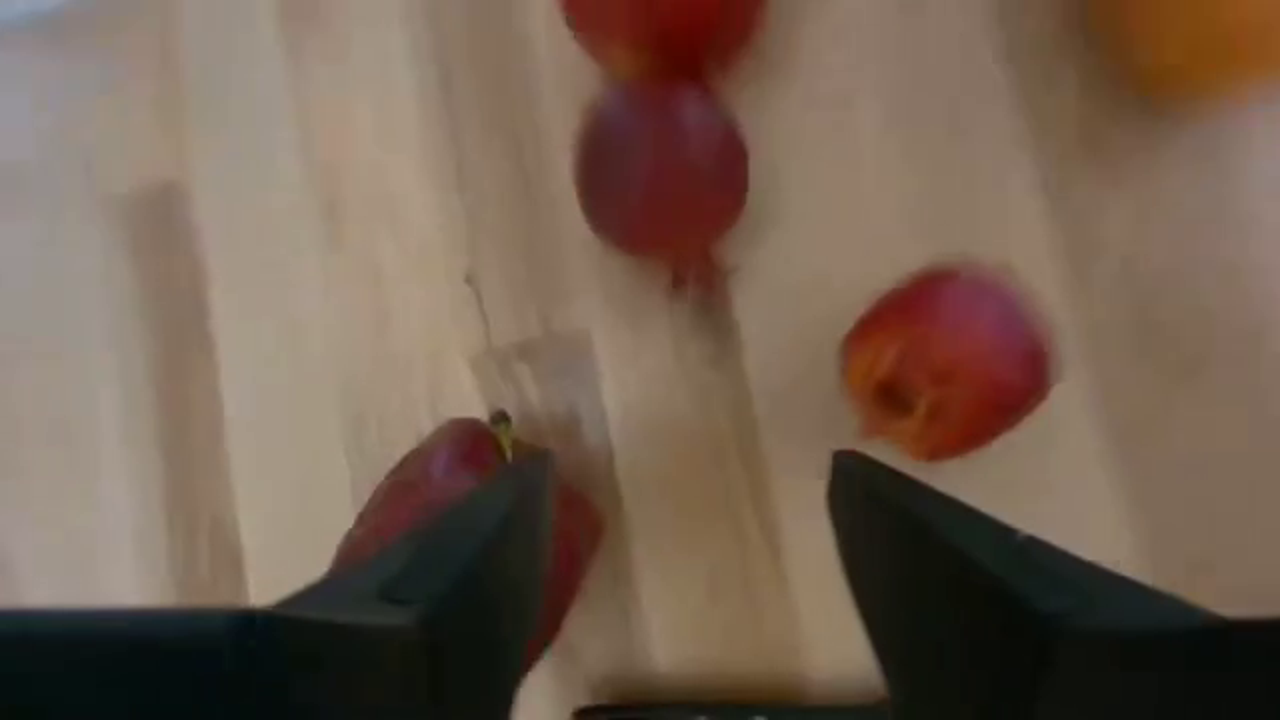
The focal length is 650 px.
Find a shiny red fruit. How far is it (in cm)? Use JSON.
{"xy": [665, 173], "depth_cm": 15.0}
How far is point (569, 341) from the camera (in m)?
0.191
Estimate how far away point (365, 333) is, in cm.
20.4
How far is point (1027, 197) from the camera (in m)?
0.170
